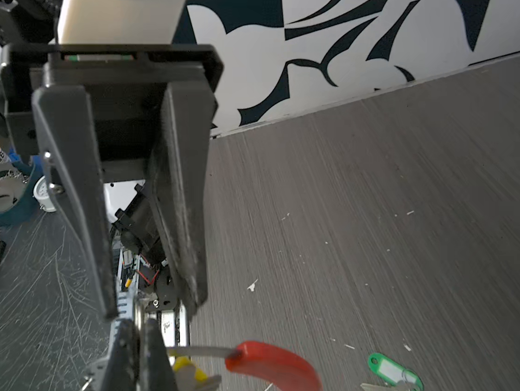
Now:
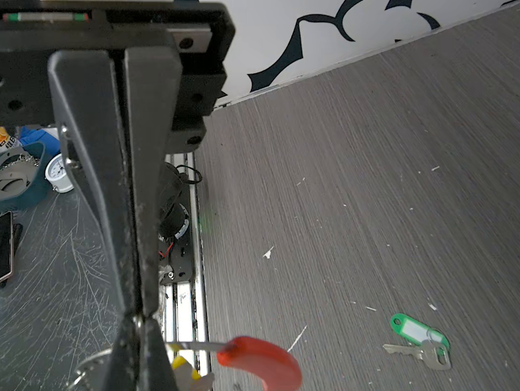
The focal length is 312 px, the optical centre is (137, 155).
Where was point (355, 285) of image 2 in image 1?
[335, 322]
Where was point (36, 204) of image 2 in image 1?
[22, 222]
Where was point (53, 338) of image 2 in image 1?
[30, 364]
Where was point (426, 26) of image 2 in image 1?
[402, 78]
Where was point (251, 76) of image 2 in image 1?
[241, 111]
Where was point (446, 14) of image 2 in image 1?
[419, 69]
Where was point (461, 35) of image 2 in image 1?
[433, 90]
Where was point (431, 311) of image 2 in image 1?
[406, 352]
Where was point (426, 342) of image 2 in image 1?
[401, 382]
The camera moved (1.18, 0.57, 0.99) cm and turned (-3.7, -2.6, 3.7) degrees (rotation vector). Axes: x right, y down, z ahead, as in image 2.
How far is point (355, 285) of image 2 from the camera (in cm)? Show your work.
In image 1: (335, 322)
Lens distortion: small, but non-square pixels can throw off triangulation
Depth ≈ 39.0 cm
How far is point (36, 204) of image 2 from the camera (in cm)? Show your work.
In image 1: (22, 222)
Lens distortion: small
Corrected for the turn = (22, 222) rotated by (3.7, 2.6, -3.7) degrees = (43, 207)
Parallax in x = 43 - 36 = 7 px, too small to triangulate
Depth ≈ 77.6 cm
